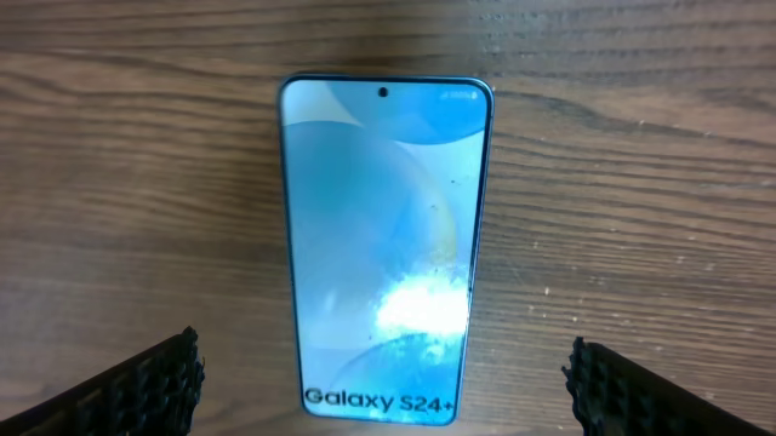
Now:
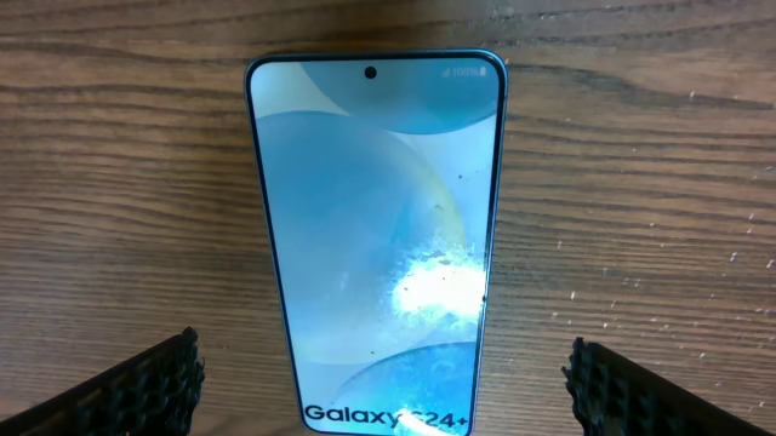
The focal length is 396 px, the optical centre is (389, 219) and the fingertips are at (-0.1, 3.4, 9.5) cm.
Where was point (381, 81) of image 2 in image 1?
[391, 100]
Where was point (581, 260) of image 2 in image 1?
[554, 260]
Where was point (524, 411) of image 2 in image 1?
[503, 400]
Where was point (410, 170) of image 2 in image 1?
[411, 175]
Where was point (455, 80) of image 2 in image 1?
[451, 102]
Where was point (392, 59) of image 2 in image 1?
[401, 82]
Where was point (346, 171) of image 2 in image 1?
[357, 173]
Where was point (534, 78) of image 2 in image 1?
[515, 103]
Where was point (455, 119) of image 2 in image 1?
[450, 133]
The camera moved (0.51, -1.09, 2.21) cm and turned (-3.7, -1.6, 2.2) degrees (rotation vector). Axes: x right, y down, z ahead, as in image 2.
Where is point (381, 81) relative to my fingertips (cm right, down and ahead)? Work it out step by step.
In image 1: (391, 100)
Lens distortion: small
Corrected for the turn = (391, 100) rotated by (3.7, 1.6, -2.2) degrees = (397, 71)
Shift in x = 397 - 381 = 16 px
Pixels from centre = 397 - 389 = 8 px
Depth = (focal length * move right - pixels from centre * move ahead) / shift = (396 * 0.51 - 8 * 2.21) / 16 = (201.96 - 17.68) / 16 = 184.28 / 16 = 11.5 cm
Right of the camera = (x - centre x) * depth / focal length = (381 - 389) * 11.5 / 396 = -0.2 cm
Down from the camera = (y - centre y) * depth / focal length = (81 - 219) * 11.5 / 396 = -4.0 cm
From the fingertips = (right, down, depth) - fingertips = (-0.2, -4.0, 11.5) - (-0.1, 3.4, 9.5) = (-0.1, -7.4, 2.0) cm
Between the fingers? no
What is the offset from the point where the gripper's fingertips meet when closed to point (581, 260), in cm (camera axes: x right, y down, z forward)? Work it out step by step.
In image 1: (554, 260)
Lens distortion: small
Corrected for the turn = (554, 260) rotated by (3.7, 1.6, -2.2) degrees = (567, 228)
Shift in y = 228 - 260 = -32 px
Pixels from centre = 228 - 219 = 9 px
Depth = (focal length * move down - pixels from centre * move ahead) / shift = (396 * (-1.09) - 9 * 2.21) / (-32) = (-431.64 - 19.89) / (-32) = -451.53 / (-32) = 14.1 cm
Right of the camera = (x - centre x) * depth / focal length = (581 - 389) * 14.1 / 396 = 6.8 cm
Down from the camera = (y - centre y) * depth / focal length = (260 - 219) * 14.1 / 396 = 1.5 cm
From the fingertips = (right, down, depth) - fingertips = (6.8, 1.5, 14.1) - (-0.1, 3.4, 9.5) = (6.9, -1.9, 4.6) cm
Between the fingers? no
